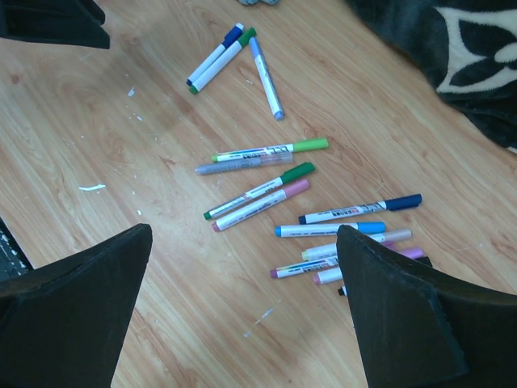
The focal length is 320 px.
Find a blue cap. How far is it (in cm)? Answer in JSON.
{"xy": [406, 202], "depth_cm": 35.5}
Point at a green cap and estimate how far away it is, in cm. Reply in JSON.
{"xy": [318, 143], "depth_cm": 37.8}
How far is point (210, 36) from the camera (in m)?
0.44
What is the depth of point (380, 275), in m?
0.10
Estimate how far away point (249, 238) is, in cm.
36.6
